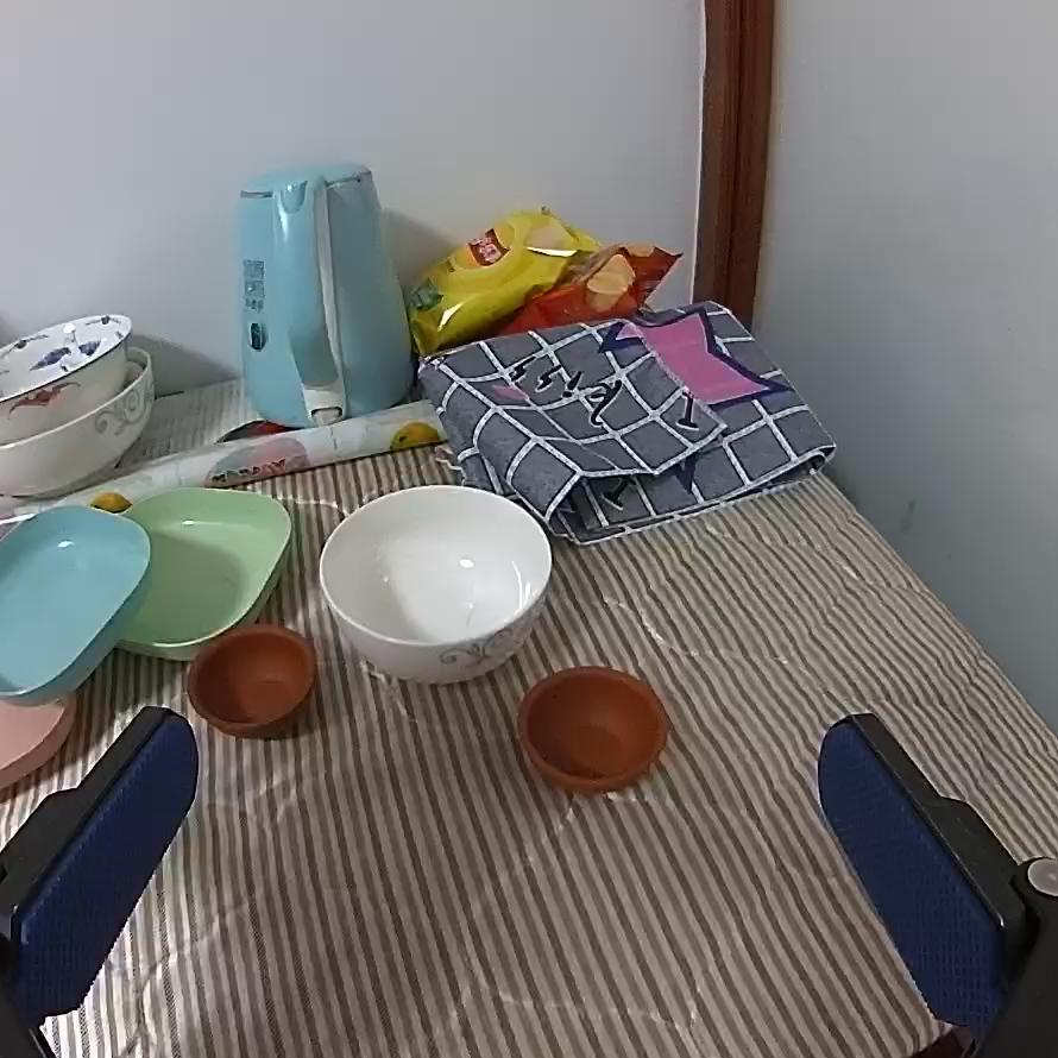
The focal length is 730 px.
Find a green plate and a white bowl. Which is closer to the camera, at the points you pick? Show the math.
Green plate: pixel (220, 546), depth ≈ 47.8 cm
White bowl: pixel (432, 578), depth ≈ 42.4 cm
Depths: 42.4 < 47.8
Closer: white bowl
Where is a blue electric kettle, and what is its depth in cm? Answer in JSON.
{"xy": [326, 326], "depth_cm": 48.1}
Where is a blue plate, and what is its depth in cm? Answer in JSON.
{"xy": [35, 616], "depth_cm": 38.3}
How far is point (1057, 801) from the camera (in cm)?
29.7
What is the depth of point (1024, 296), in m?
0.41
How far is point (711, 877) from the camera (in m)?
0.29
